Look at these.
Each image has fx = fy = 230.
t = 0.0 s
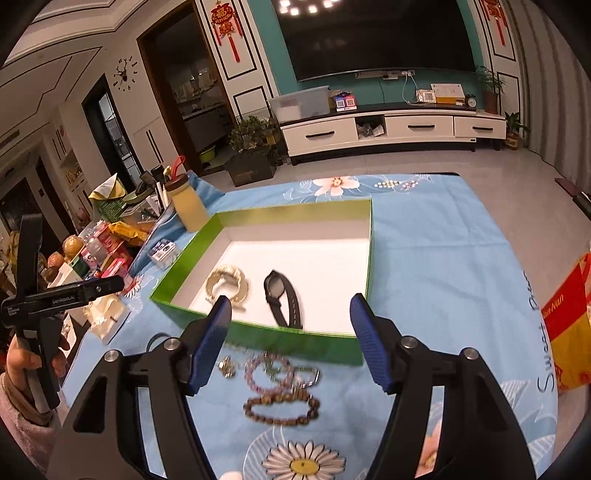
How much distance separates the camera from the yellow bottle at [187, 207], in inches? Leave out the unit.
19.7
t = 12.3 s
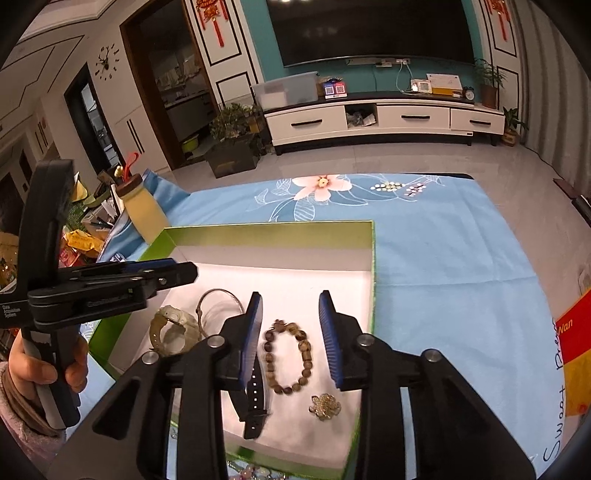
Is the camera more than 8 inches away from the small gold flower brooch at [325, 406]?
Nope.
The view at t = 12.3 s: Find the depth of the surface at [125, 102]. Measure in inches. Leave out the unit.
68.8
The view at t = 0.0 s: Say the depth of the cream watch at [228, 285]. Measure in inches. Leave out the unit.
13.7
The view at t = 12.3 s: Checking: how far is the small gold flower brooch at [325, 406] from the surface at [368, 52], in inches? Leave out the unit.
79.7
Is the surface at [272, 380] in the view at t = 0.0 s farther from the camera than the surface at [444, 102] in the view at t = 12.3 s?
Nope.
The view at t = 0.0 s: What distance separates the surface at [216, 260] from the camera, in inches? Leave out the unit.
15.9
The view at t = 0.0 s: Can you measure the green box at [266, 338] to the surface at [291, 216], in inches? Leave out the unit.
8.0
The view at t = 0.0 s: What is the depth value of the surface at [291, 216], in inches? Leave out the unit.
14.1
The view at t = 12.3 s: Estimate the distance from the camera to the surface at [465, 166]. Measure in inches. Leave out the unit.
45.9
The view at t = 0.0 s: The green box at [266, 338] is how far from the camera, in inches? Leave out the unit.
8.2
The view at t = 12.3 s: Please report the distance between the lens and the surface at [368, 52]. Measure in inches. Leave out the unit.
48.9
